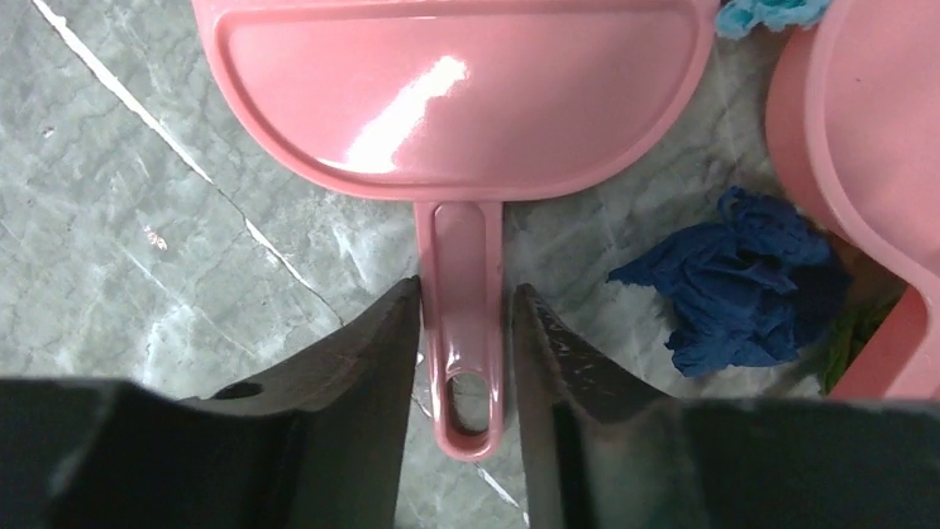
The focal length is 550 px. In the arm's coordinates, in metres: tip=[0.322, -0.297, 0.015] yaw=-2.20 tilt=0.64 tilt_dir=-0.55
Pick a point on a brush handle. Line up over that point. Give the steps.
Brush handle: at (461, 289)
Where the gripper would land: (465, 292)
Gap right in the picture ≈ -0.002 m
Gap up in the picture ≈ 0.001 m
Picture right, in the arm's axes = (cos(yaw), sin(yaw)) = (cos(-2.20), sin(-2.20)) = (-0.589, -0.808)
Picture up, in the arm's axes = (-sin(yaw), cos(yaw)) = (0.808, -0.589)
Move = gap right * picture right + gap up * picture up = -0.002 * (-0.589, -0.808) + 0.001 * (0.808, -0.589) = (0.002, 0.001) m
New position = tip + move = (0.322, -0.297) + (0.002, 0.001) = (0.324, -0.296) m
Distance to move = sqrt(0.002^2 + 0.001^2) = 0.002 m
Lined up before the move (within 0.02 m)? 0.002 < 0.02, so yes
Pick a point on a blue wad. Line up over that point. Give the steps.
Blue wad: at (738, 279)
Where the gripper would land: (465, 292)
Gap right in the picture ≈ 0.066 m
Gap up in the picture ≈ 0.011 m
Picture right, in the arm's axes = (cos(yaw), sin(yaw)) = (cos(-2.20), sin(-2.20)) = (-0.589, -0.808)
Picture up, in the arm's axes = (-sin(yaw), cos(yaw)) = (0.808, -0.589)
Move = gap right * picture right + gap up * picture up = 0.066 * (-0.589, -0.808) + 0.011 * (0.808, -0.589) = (-0.030, -0.060) m
New position = tip + move = (0.322, -0.297) + (-0.030, -0.060) = (0.292, -0.357) m
Distance to move = sqrt((-0.030)^2 + (-0.060)^2) = 0.067 m
Lined up before the move (within 0.02 m)? 0.067 >= 0.02, so no
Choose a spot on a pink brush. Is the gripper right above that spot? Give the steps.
Pink brush: at (459, 86)
Where the gripper would land: (465, 292)
Gap right in the picture ≈ -0.001 m
Gap up in the picture ≈ 0.055 m
Picture right, in the arm's axes = (cos(yaw), sin(yaw)) = (cos(-2.20), sin(-2.20)) = (-0.589, -0.808)
Picture up, in the arm's axes = (-sin(yaw), cos(yaw)) = (0.808, -0.589)
Move = gap right * picture right + gap up * picture up = -0.001 * (-0.589, -0.808) + 0.055 * (0.808, -0.589) = (0.045, -0.032) m
New position = tip + move = (0.322, -0.297) + (0.045, -0.032) = (0.367, -0.329) m
Distance to move = sqrt(0.045^2 + (-0.032)^2) = 0.055 m
Lined up (within 0.02 m)? 0.055 >= 0.02, so no
